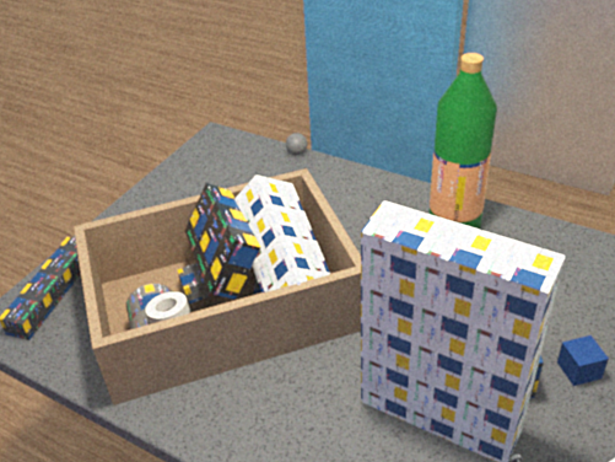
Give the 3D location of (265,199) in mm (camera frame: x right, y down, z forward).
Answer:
(-61, -46, 1049)

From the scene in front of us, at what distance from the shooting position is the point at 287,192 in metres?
1.100

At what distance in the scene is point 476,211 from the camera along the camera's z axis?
1.177 m

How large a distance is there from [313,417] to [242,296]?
9.80 inches

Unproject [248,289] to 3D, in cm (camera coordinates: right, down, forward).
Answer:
(-9.4, 9.3, 113.7)

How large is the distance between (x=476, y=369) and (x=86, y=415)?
54.2 cm

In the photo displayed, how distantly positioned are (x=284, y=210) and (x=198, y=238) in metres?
0.137

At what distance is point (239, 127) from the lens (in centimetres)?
278.1

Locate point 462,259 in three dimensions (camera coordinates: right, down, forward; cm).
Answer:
(15.6, 2.9, 73.1)

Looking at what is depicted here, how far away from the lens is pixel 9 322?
41.83 inches

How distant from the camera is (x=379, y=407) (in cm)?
95.3

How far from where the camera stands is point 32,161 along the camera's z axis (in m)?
2.672

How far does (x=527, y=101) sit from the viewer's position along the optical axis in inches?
90.24

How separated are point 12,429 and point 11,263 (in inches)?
25.36

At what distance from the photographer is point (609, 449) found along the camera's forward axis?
0.901m

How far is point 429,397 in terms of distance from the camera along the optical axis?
0.886 m

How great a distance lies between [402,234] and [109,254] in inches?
21.83
